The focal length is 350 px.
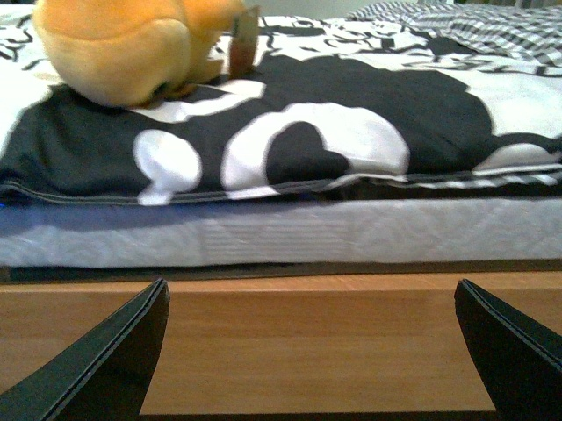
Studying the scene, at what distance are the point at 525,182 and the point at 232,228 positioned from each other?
20.6cm

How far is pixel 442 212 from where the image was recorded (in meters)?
0.249

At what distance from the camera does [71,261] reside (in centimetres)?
26.4

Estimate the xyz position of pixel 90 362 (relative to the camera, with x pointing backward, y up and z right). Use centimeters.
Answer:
(-6.6, -2.8, -3.7)

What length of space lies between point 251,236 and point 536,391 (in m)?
0.200

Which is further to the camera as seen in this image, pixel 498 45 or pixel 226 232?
pixel 498 45

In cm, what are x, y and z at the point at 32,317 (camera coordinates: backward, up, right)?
(-27.0, -8.1, -19.4)

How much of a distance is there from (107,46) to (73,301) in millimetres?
185

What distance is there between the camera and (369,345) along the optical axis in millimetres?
281

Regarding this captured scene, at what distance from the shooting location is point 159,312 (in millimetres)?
89

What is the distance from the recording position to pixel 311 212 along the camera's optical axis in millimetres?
246

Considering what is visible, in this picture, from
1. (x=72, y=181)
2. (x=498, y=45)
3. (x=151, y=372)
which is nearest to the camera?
(x=151, y=372)

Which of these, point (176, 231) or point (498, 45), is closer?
point (176, 231)

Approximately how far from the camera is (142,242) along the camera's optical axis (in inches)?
9.97

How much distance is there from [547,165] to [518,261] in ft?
0.273

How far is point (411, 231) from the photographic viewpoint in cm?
25.8

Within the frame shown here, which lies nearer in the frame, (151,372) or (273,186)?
(151,372)

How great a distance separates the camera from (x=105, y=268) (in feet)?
0.876

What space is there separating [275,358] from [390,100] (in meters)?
0.224

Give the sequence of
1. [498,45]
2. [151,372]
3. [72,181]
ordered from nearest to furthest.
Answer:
[151,372] < [72,181] < [498,45]

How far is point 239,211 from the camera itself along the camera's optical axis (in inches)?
9.55

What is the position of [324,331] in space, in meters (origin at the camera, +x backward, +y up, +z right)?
(-0.277, -0.094, 0.034)

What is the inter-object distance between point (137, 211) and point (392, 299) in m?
0.192
